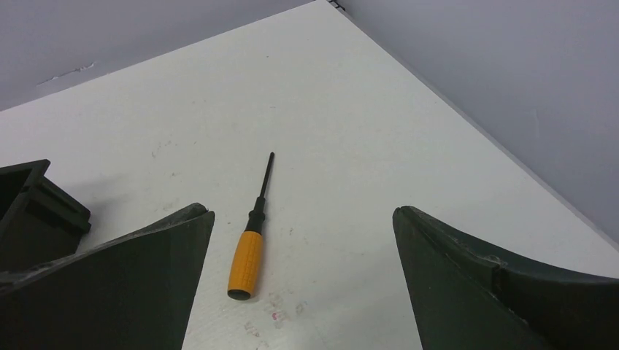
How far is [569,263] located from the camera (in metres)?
0.234

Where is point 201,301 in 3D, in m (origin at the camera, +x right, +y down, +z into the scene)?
(-0.087, 0.105, 0.260)

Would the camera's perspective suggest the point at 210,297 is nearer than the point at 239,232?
Yes

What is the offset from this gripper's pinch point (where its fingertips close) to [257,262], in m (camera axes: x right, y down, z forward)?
(-0.038, 0.055, 0.111)

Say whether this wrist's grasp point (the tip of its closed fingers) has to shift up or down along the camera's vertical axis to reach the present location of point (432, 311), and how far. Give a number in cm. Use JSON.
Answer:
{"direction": "down", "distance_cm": 2.8}

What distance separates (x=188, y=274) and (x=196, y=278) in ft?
0.036

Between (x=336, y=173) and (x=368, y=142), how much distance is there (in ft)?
0.172

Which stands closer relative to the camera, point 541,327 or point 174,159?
point 541,327

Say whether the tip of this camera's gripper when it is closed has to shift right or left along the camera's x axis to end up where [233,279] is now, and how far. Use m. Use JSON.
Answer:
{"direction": "left", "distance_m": 0.054}

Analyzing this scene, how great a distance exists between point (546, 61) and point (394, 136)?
0.467 feet

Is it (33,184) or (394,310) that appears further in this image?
(33,184)

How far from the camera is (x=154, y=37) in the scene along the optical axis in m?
0.533

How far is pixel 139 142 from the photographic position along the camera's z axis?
398mm

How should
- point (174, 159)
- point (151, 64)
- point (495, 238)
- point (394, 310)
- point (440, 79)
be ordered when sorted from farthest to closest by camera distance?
point (151, 64), point (440, 79), point (174, 159), point (495, 238), point (394, 310)

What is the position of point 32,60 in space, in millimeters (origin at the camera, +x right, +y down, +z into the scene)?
(-433, -180, 493)

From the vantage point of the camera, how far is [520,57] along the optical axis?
0.284 m

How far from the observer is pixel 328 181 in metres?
0.316

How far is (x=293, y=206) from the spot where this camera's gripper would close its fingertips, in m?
0.155

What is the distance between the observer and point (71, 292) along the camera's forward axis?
0.063m

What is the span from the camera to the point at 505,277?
0.067 meters

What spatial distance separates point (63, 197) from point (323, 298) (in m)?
0.261

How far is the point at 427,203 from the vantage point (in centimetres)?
28.3

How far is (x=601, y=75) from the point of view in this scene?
23.1 centimetres

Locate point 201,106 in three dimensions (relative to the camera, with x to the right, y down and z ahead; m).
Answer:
(-0.143, -0.092, 0.426)

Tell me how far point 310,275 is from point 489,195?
0.567ft

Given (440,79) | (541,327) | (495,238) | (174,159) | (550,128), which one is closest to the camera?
(541,327)

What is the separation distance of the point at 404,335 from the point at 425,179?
0.140 meters
